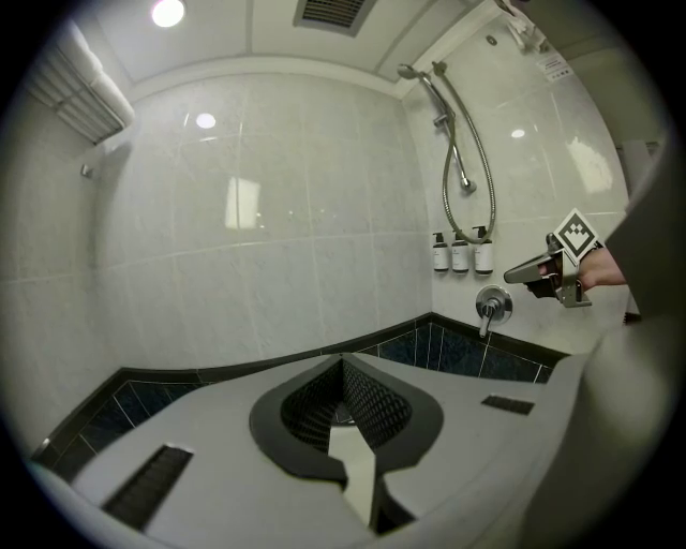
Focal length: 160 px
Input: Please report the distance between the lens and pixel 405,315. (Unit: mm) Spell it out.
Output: seven hundred four millimetres
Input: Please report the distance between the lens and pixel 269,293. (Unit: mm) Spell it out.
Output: four hundred ninety-nine millimetres
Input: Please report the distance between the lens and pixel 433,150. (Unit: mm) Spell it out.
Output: five hundred eighty-five millimetres
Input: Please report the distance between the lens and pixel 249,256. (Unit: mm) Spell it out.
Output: four hundred seventy millimetres
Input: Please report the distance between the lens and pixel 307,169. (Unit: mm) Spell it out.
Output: five hundred ten millimetres
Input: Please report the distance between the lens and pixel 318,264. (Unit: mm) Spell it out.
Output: five hundred forty-nine millimetres
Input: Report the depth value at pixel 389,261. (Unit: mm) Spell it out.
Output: six hundred forty-nine millimetres
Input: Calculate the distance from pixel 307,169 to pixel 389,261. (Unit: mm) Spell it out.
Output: four hundred sixty-eight millimetres
